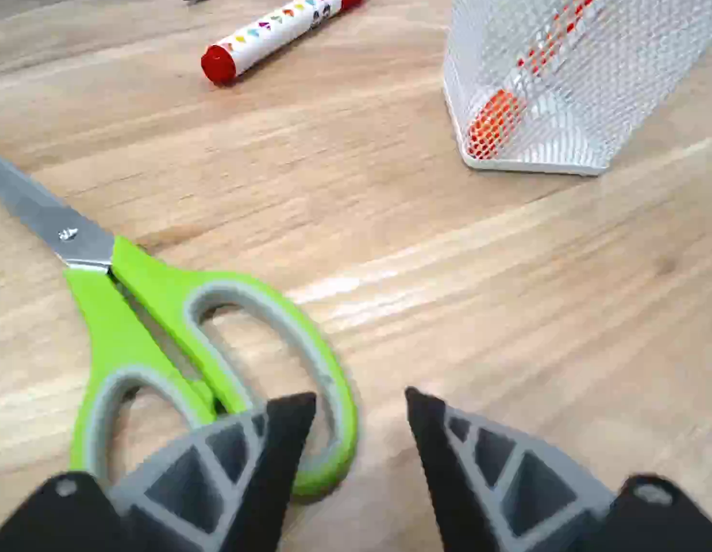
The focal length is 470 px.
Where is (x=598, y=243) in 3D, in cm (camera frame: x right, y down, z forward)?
(9.7, -1.3, 18.2)

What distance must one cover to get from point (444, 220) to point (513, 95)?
52mm

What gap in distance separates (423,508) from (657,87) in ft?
0.541

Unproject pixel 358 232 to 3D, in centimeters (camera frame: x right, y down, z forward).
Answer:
(0.1, -1.6, 17.4)

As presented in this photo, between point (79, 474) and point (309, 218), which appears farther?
point (309, 218)

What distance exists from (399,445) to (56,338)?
0.361 ft

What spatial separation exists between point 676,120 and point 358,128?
0.605 ft

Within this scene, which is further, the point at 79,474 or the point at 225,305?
the point at 225,305

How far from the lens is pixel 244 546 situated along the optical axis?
0.071 meters

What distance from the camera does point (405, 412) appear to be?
0.445 feet

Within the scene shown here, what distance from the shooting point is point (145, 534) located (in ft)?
0.233

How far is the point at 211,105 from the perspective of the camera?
0.212 m

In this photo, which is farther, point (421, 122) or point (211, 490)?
point (421, 122)

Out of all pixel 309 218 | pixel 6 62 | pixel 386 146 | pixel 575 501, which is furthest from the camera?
pixel 6 62

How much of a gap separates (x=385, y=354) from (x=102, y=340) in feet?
0.276

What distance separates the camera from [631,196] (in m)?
0.201

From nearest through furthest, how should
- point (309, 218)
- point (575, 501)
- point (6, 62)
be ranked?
1. point (575, 501)
2. point (309, 218)
3. point (6, 62)

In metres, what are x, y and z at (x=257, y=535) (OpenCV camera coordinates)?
(-0.017, 0.044, 0.076)

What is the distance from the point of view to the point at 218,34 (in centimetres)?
25.1

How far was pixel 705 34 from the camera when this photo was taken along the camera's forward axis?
0.135 metres

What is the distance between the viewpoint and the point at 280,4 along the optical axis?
0.278 metres

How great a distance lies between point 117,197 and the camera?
17.5cm

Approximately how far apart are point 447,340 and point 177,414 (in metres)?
0.085
